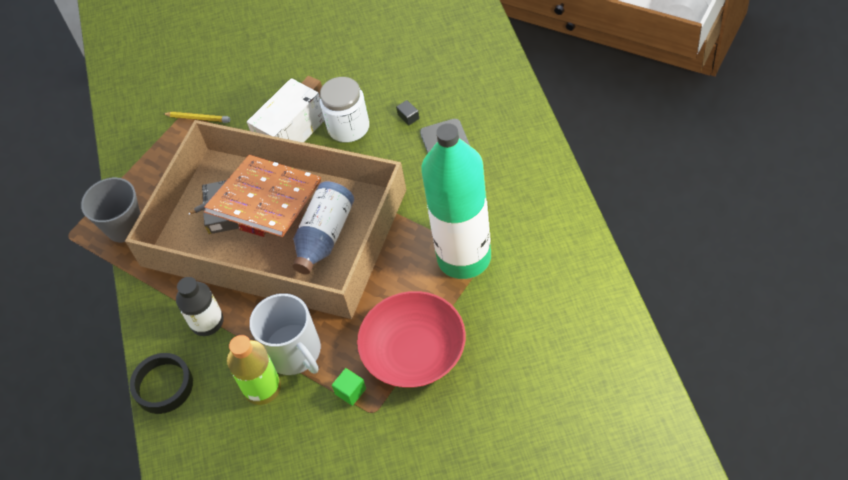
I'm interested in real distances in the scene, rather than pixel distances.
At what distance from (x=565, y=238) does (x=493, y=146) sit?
0.227m

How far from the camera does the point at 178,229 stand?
178.1cm

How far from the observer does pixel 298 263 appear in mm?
1659

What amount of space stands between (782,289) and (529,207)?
111.7 cm

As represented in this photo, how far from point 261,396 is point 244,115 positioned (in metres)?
0.584

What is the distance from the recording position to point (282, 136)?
5.912 ft

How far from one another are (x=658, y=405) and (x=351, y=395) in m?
0.445

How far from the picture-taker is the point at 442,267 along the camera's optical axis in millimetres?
1670

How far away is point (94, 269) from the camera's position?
2836mm

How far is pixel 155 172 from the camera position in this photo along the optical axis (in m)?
1.860

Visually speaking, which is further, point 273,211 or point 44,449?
point 44,449

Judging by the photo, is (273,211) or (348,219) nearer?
(273,211)

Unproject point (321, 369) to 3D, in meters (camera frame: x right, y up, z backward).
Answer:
(-0.156, -0.197, -1.606)

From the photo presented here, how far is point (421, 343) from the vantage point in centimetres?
160.9

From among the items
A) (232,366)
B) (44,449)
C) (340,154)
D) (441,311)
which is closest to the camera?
(232,366)

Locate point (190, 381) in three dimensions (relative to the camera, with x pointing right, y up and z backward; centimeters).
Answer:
(-35.5, -21.5, -160.5)

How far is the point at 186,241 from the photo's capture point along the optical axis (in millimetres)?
1765
